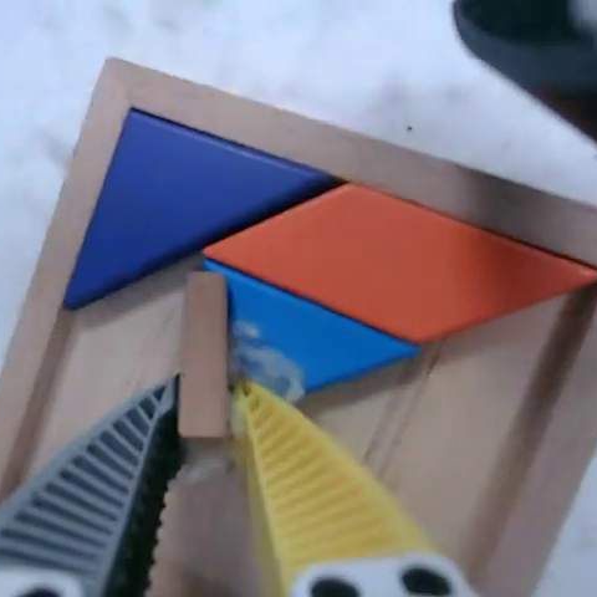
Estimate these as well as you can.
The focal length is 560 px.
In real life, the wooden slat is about 1.3 inches long.
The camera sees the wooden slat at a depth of 4.4 inches.
